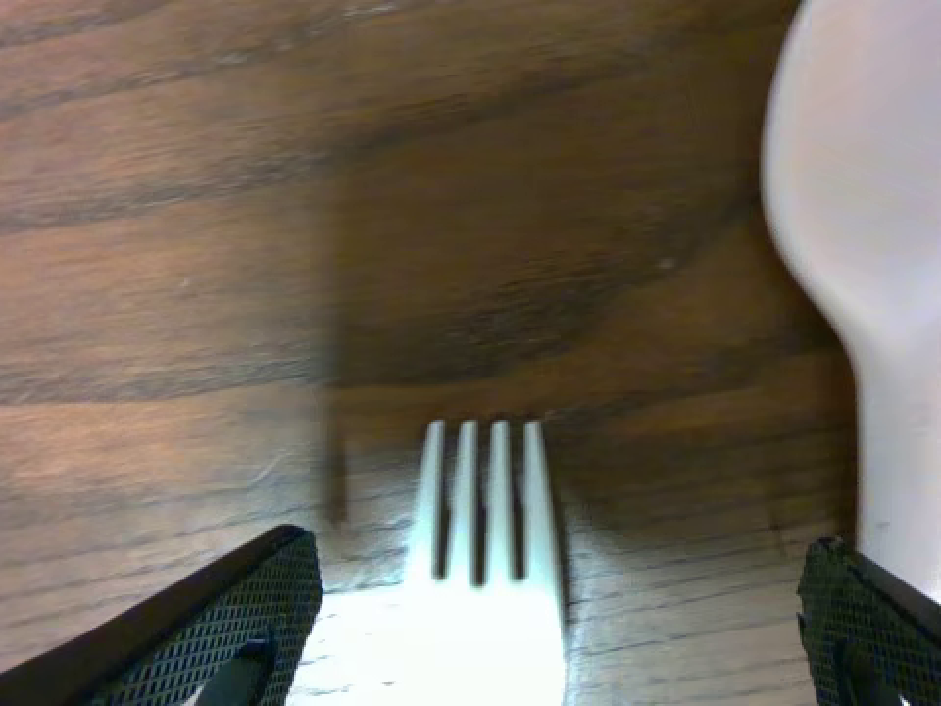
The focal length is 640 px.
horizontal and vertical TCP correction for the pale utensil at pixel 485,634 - 1.1cm to the left; 1.3cm down
